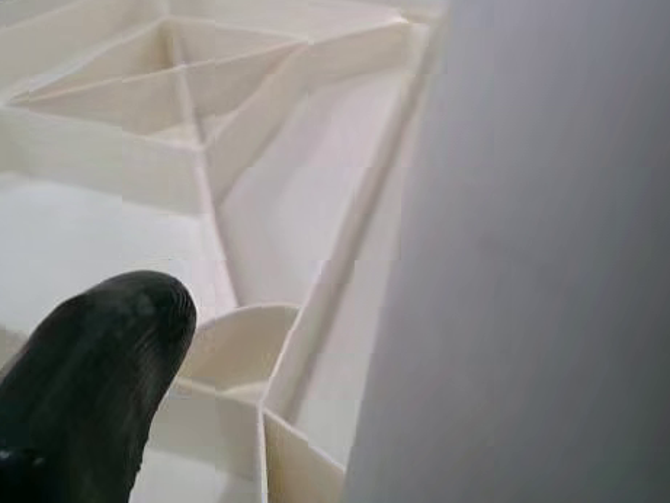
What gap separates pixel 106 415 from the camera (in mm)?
67

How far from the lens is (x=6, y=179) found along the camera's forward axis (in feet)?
0.819

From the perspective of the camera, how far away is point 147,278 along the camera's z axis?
0.090 meters

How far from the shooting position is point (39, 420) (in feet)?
0.195

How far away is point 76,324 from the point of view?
2.82 inches

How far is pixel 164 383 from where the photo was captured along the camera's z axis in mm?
86

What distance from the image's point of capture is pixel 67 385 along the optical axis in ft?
0.209

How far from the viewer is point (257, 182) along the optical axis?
0.274 metres

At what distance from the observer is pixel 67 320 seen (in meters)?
0.073
